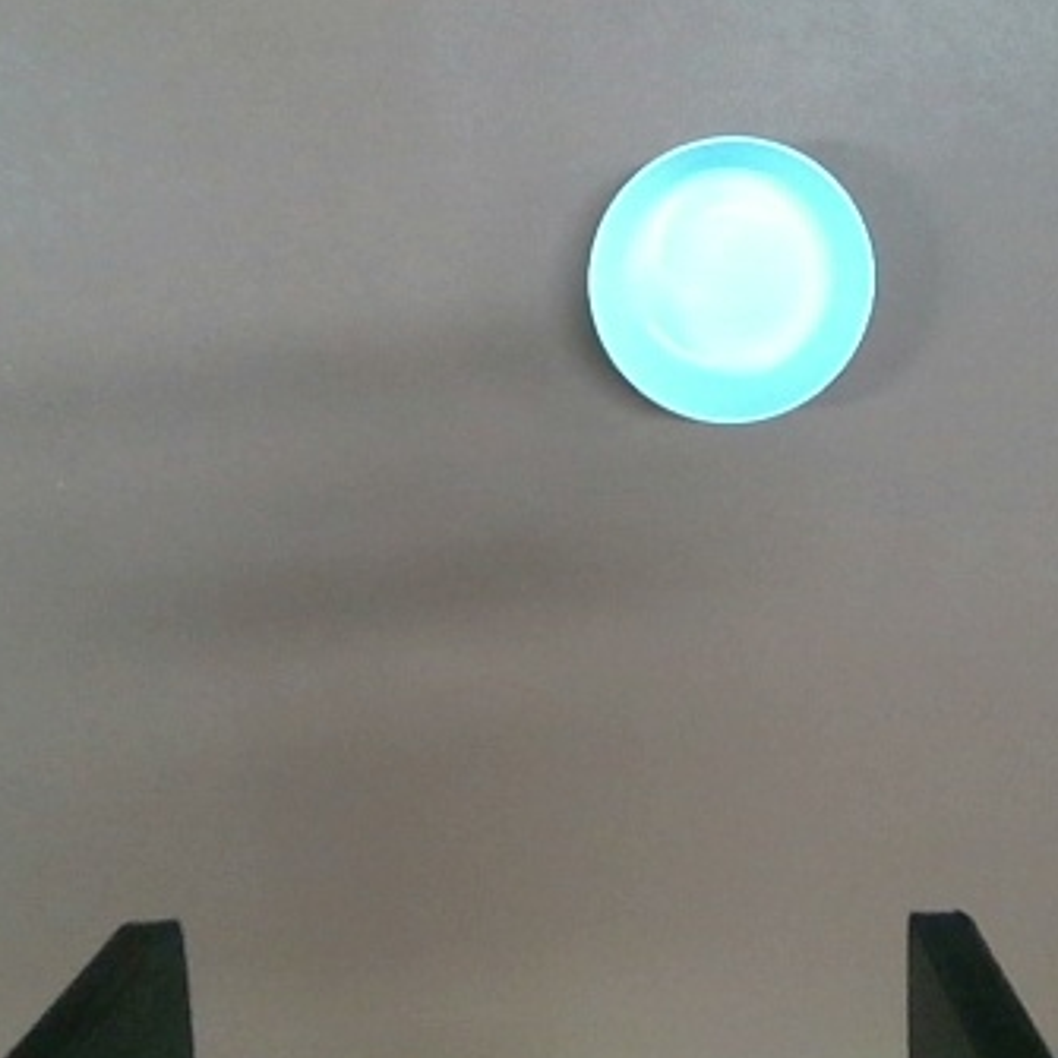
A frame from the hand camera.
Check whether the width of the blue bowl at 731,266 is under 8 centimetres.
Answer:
no
